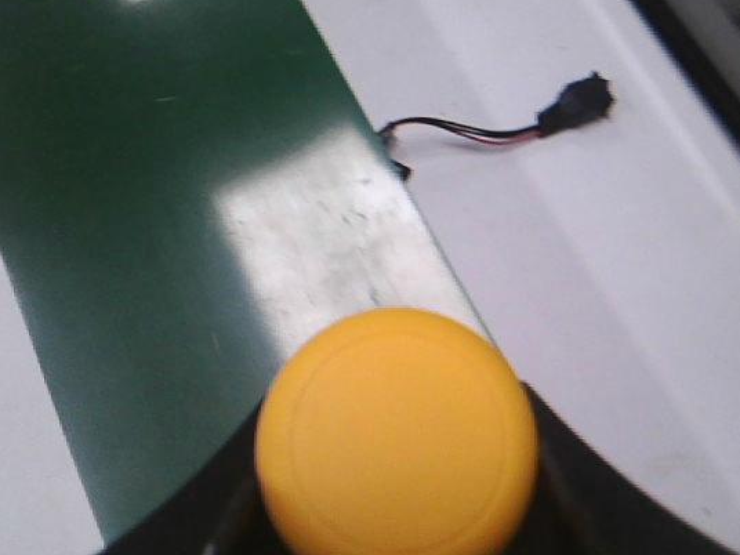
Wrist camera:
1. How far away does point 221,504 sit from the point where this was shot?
Point 221,504 sits about 0.080 m away.
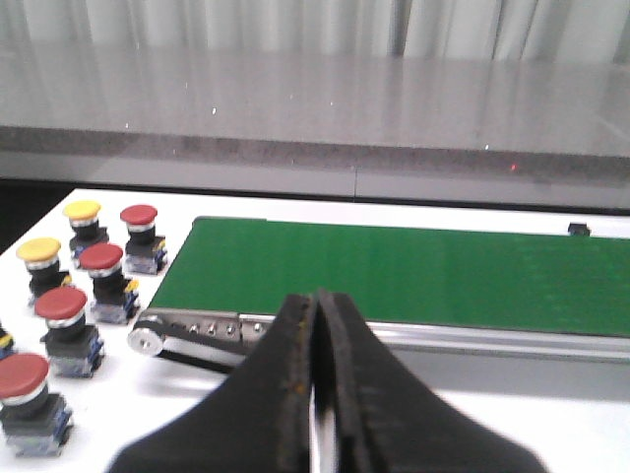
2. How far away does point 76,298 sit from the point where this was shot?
Point 76,298 sits about 0.388 m away.
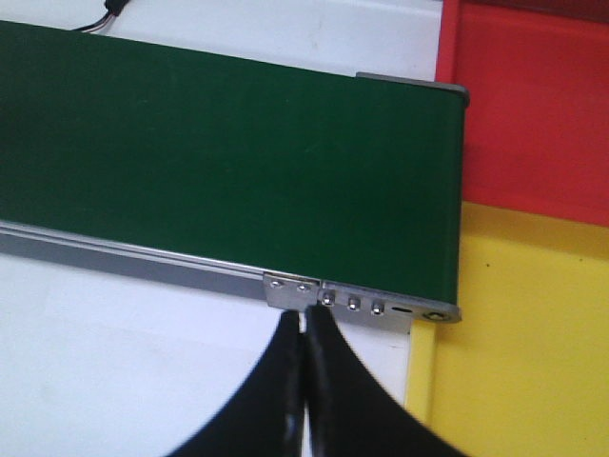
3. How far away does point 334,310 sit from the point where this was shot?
Point 334,310 sits about 0.329 m away.
